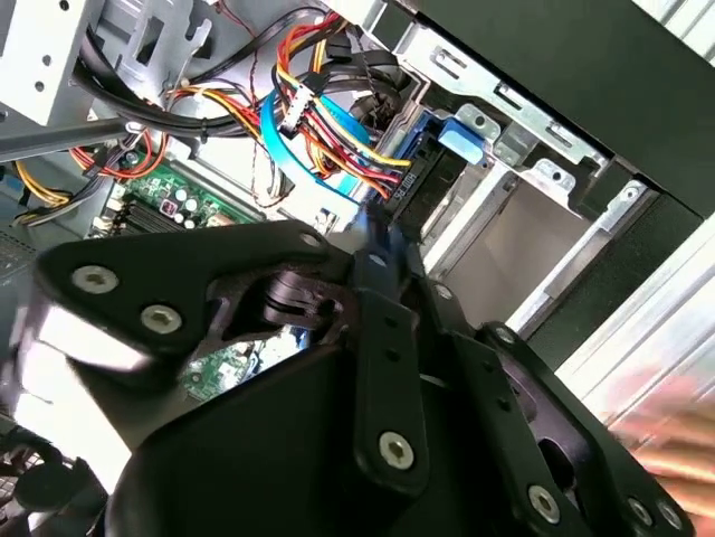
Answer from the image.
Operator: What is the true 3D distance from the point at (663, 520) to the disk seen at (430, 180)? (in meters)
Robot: It's about 0.127 meters.
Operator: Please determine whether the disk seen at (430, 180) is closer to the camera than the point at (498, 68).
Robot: no
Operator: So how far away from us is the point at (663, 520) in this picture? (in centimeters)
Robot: Looks like 7.8 centimeters.
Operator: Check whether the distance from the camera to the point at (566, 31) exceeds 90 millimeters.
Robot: yes
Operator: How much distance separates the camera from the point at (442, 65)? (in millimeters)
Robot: Around 145 millimeters.
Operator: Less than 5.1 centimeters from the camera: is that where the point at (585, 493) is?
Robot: no
